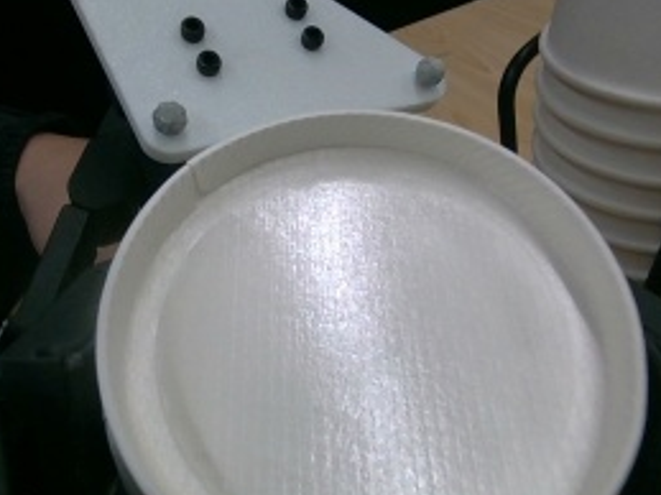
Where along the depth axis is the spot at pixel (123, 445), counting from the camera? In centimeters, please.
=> 6.4
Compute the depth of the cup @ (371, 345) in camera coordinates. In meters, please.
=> 0.076
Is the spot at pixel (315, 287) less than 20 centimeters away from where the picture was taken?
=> yes
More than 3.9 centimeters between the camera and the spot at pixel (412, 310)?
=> yes
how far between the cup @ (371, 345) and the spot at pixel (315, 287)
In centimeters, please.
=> 1.2
